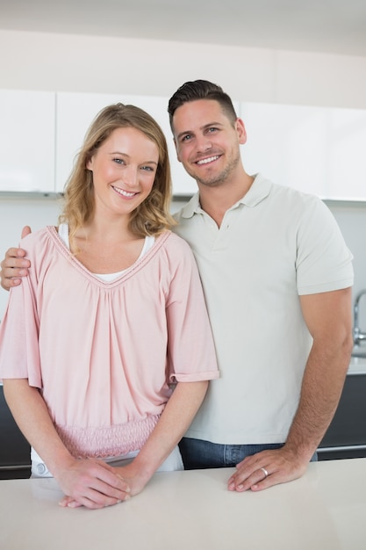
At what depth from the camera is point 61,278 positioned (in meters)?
1.44

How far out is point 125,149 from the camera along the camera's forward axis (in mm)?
1516

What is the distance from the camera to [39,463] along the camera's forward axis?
1447 mm

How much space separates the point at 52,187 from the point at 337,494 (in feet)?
6.82

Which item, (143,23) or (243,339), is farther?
(143,23)

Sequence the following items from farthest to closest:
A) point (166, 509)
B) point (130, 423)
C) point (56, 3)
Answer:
point (56, 3), point (130, 423), point (166, 509)

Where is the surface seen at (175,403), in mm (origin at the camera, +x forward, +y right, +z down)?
(1449, -17, 304)

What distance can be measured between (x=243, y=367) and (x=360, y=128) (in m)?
2.08

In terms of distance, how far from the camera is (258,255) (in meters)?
1.64

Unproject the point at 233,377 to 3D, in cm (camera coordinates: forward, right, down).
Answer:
(160, 13, 27)

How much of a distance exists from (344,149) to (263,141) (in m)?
0.45

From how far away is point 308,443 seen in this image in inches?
60.8

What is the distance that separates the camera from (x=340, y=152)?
3.20m

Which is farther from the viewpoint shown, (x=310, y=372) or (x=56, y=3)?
(x=56, y=3)

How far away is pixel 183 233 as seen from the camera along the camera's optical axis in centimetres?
176

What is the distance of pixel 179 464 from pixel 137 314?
15.7 inches

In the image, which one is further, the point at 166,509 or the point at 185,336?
the point at 185,336

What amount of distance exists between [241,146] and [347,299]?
1633 millimetres

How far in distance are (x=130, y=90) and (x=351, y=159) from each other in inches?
48.9

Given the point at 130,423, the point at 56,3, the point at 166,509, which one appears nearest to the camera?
the point at 166,509

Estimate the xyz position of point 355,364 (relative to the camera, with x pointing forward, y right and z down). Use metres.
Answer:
(2.98, 0.84, 0.43)

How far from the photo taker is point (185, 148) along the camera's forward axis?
1.77 meters

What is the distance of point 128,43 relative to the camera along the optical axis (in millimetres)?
3336
